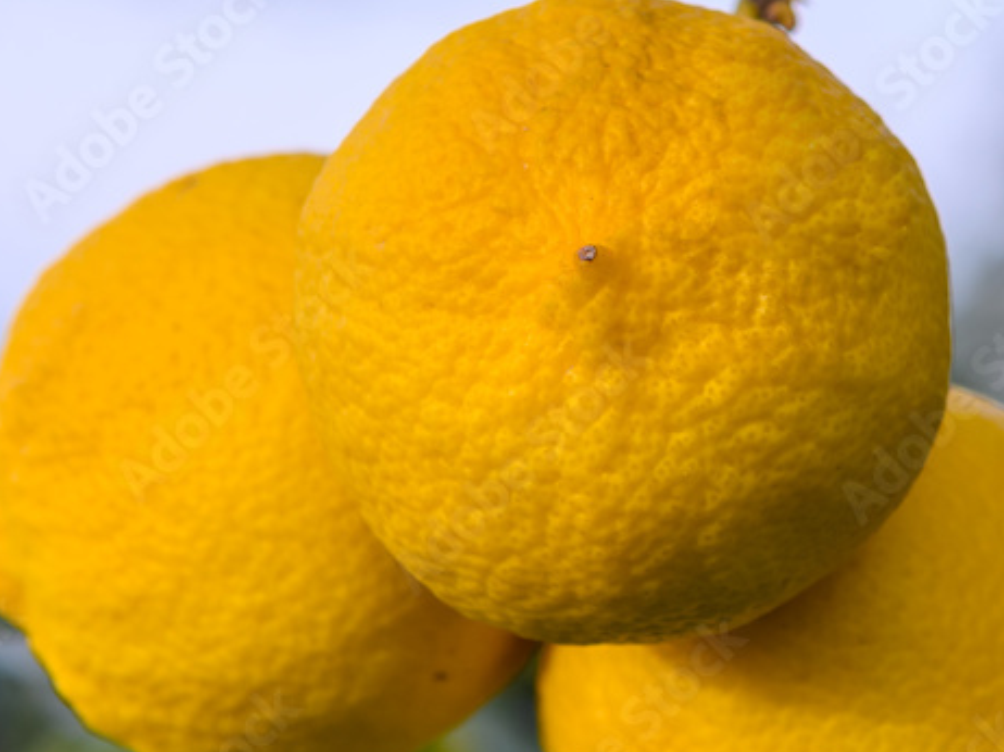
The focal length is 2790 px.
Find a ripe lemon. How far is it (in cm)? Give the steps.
Pixel: (622, 316)
Endpoints: (329, 166), (909, 472)
Apparent size = √((909 - 329)² + (472 - 166)²) = 656 px
Actual size ≈ 6.2 cm
Depth = focal length × actual size / apparent size = 2790 × 6.2 / 656 = 26.4 cm
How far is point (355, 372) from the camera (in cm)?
26.5
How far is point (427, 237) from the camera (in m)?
0.26
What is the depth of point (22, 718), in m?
0.56
